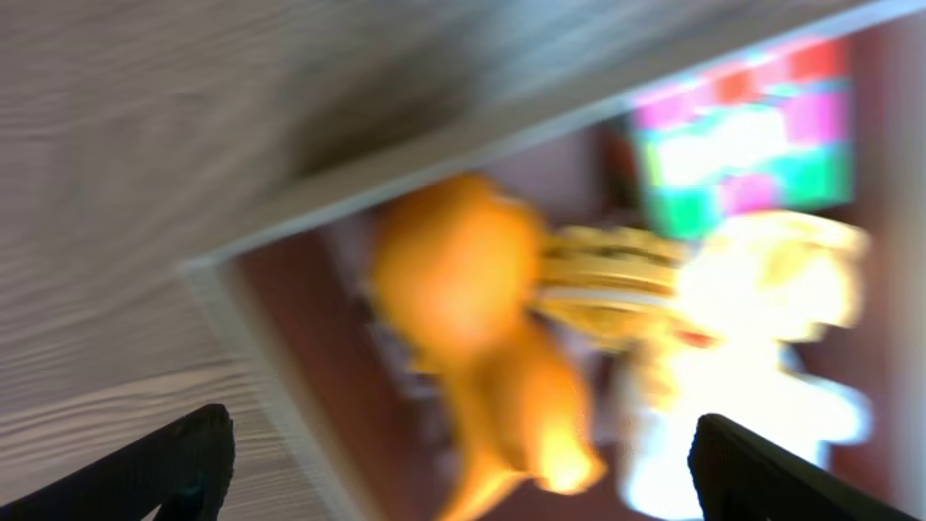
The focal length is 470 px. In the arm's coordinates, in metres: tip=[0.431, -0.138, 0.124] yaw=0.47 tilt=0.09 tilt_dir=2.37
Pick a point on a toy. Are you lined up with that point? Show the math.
Toy: at (460, 236)
Where the gripper would land: (468, 288)
Offset right in the picture: about -0.003 m
Offset up in the picture: about 0.017 m
Picture right, in the arm's axes = (cos(yaw), sin(yaw)) = (cos(0.47), sin(0.47)) = (0.892, 0.453)
Picture up, in the arm's axes = (-sin(yaw), cos(yaw)) = (-0.453, 0.892)
Move = offset right * picture right + offset up * picture up = -0.003 * (0.892, 0.453) + 0.017 * (-0.453, 0.892) = (-0.010, 0.014) m
Goal = tip + move = (0.431, -0.138) + (-0.010, 0.014) = (0.421, -0.124) m
Length of the move = sqrt((-0.010)^2 + 0.014^2) = 0.017 m
Lined up (within 0.02 m)? 0.017 < 0.02, so yes
